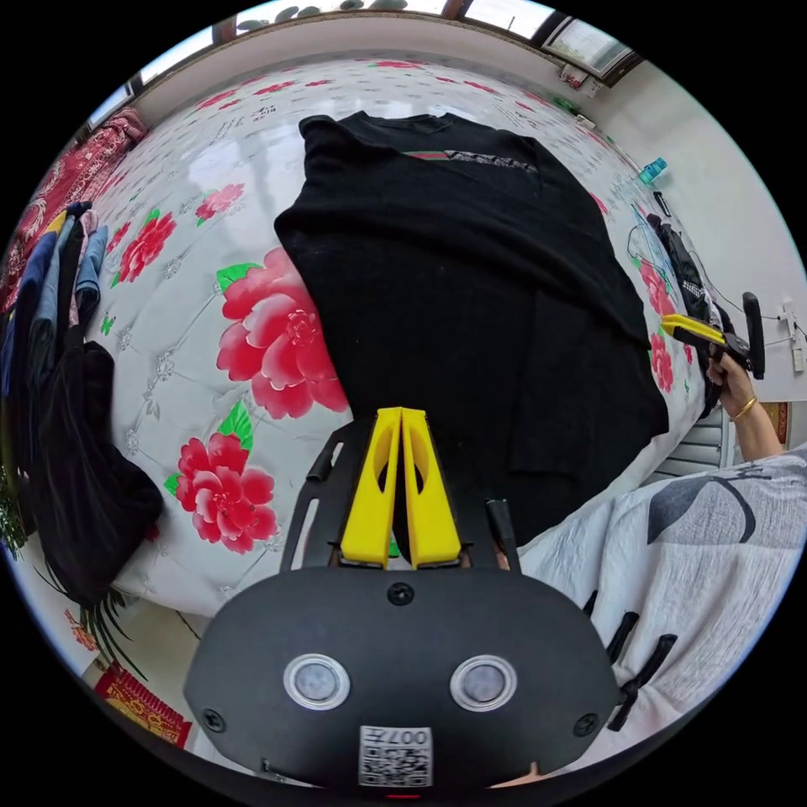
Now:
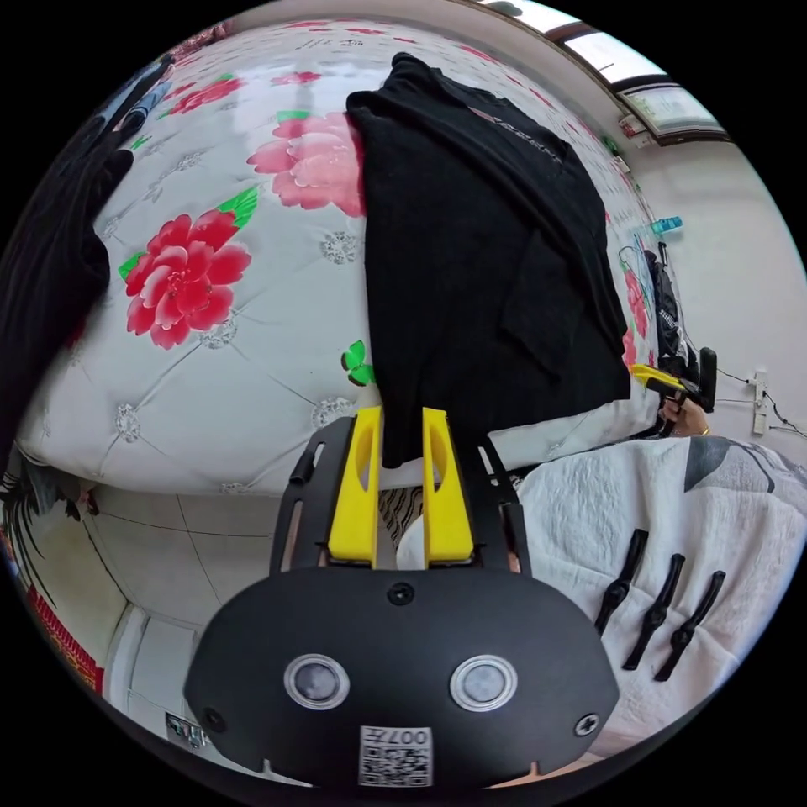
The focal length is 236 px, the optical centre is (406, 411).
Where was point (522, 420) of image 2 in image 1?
[547, 527]
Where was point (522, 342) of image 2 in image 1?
[537, 467]
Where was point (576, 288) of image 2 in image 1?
[592, 356]
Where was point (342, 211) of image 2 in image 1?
[329, 407]
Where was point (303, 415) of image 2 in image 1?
hidden
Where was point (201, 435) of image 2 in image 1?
hidden
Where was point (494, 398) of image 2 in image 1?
[515, 525]
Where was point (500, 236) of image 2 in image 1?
[496, 352]
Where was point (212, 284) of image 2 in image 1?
[253, 504]
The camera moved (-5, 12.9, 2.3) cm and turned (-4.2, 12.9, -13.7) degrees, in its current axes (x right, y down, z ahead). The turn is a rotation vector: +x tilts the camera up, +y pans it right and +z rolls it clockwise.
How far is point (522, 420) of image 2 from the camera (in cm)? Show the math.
In image 1: (547, 527)
Lens distortion: too large to triangulate
Depth by eye ≈ 23.0 cm
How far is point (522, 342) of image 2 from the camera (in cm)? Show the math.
In image 1: (537, 467)
Lens distortion: too large to triangulate
Depth by eye ≈ 21.1 cm
